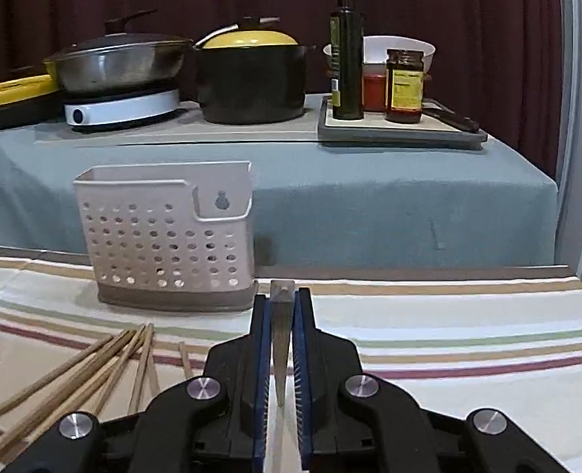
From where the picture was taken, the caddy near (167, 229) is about 0.395 m away.
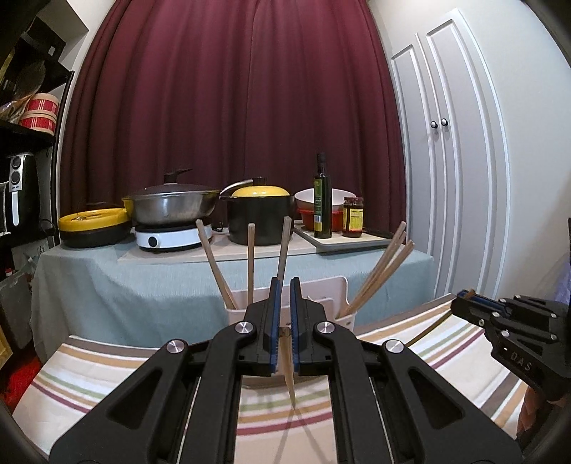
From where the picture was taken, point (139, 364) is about 0.274 m away.
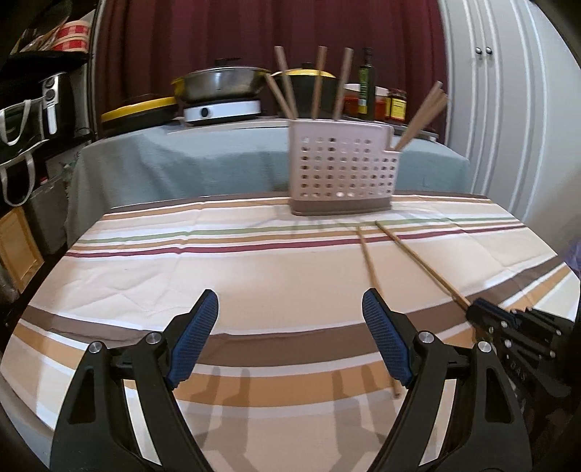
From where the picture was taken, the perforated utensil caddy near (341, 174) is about 0.327 m away.
